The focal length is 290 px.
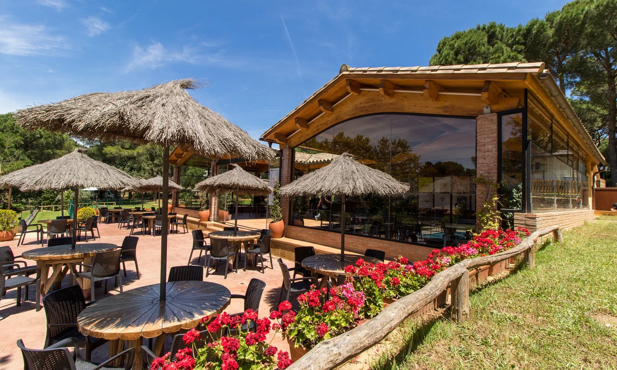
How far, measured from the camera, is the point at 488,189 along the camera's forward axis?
6480 millimetres

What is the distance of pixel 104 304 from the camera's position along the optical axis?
10.5ft

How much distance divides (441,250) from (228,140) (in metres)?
4.78

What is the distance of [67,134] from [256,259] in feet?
17.8

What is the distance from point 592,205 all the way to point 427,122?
69.7 ft

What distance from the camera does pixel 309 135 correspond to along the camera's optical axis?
1082 centimetres

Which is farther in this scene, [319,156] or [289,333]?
[319,156]

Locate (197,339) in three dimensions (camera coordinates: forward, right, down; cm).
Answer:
(231, -89, 124)

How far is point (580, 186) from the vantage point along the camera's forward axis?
13.7 metres

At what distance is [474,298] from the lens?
426 cm

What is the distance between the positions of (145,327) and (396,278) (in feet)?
9.57

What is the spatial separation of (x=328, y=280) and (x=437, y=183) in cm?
455

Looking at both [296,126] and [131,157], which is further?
[131,157]

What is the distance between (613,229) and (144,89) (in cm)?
1546

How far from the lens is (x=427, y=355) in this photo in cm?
295

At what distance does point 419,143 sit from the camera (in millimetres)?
7991

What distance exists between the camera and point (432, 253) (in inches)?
210

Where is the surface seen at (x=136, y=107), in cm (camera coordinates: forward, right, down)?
(334, -200, -91)

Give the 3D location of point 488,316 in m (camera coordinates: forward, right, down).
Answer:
(3.69, 2.30, 1.68)

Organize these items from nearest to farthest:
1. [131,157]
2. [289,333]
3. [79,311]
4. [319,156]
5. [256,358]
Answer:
1. [256,358]
2. [289,333]
3. [79,311]
4. [319,156]
5. [131,157]

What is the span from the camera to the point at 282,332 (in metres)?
2.68

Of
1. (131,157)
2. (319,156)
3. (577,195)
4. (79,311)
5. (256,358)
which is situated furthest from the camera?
(131,157)
